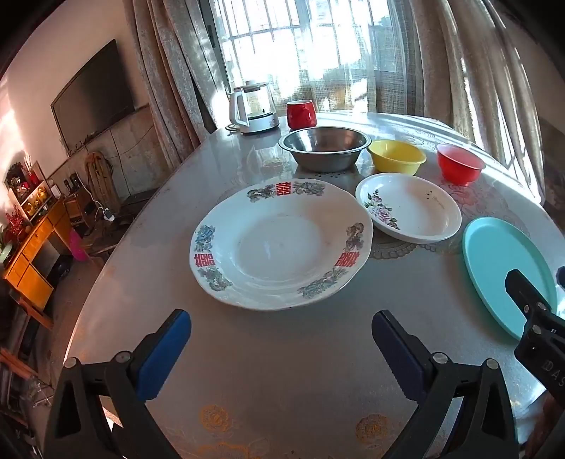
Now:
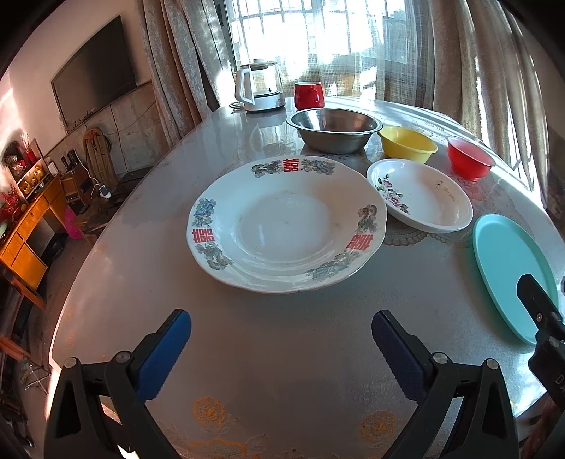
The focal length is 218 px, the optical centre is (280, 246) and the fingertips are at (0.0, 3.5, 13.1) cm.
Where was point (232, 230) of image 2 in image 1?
[231, 254]
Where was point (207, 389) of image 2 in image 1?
[212, 398]
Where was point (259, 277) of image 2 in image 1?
[255, 297]
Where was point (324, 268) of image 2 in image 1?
[314, 285]
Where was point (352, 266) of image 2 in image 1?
[339, 282]
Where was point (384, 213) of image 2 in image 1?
[370, 230]
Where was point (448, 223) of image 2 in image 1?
[437, 232]
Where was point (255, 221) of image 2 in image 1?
[253, 244]
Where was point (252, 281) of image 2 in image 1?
[249, 300]
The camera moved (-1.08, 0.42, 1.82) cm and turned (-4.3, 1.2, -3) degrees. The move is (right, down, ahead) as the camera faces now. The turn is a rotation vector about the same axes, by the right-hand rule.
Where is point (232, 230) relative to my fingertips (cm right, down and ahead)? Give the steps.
Match in image 1: (231, 254)
Lens distortion: small
With the camera's turn undone = (231, 254) rotated by (4.3, -1.2, 3) degrees = (226, 235)
Shift in x = 226 - 232 = -6 px, too small to triangulate
Estimated depth ≈ 22.8 cm
Right of the camera = (x - centre x) * depth / focal length = (232 - 280) * 22.8 / 218 = -5.0 cm
Down from the camera = (y - centre y) * depth / focal length = (230 - 246) * 22.8 / 218 = -1.7 cm
Offset = (right, down, depth) - fingertips = (-5.0, -1.7, 22.8) - (0.0, 3.5, 13.1) = (-5.0, -5.2, 9.7) cm
Between the fingers? no
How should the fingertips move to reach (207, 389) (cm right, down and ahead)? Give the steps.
Match in image 1: (212, 398)
Lens distortion: too large to triangulate
Estimated depth ≈ 13.6 cm
Right of the camera ≈ -5.8 cm
Down from the camera ≈ 11.3 cm
Offset = (right, down, depth) - fingertips = (-5.8, 11.3, 13.6) - (0.0, 3.5, 13.1) = (-5.8, 7.8, 0.5) cm
Between the fingers? no
